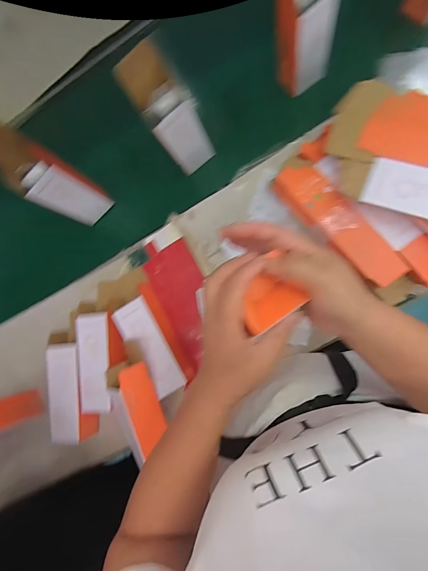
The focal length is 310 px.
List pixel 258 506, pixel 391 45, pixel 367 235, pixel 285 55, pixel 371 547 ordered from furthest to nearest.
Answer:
1. pixel 391 45
2. pixel 285 55
3. pixel 367 235
4. pixel 258 506
5. pixel 371 547

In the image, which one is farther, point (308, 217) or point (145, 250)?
point (145, 250)

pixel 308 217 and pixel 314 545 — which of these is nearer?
pixel 314 545

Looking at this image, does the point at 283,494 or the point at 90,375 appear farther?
the point at 90,375

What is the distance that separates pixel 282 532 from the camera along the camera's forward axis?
188mm

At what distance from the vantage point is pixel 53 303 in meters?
0.669

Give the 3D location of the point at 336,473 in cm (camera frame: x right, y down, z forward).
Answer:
(7.9, 12.2, 20.3)

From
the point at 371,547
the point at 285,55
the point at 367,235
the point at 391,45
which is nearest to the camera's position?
the point at 371,547

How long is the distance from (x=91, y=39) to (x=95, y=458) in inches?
39.97

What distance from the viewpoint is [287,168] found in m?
0.488

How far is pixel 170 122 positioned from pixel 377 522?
517 mm

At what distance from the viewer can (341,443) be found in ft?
0.712

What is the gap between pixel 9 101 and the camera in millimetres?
775

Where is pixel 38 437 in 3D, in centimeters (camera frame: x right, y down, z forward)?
(-36.5, 31.6, 65.1)

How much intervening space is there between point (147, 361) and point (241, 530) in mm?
371

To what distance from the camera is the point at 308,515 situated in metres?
0.191

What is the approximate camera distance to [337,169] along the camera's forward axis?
0.454 meters

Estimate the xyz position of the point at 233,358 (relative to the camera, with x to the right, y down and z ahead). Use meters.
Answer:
(0.017, 0.062, 0.268)

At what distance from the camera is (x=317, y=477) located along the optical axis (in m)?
0.206

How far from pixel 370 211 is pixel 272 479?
0.375 metres

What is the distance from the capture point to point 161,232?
620mm

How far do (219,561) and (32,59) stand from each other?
1.049m

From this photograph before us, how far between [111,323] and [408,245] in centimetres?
49.6
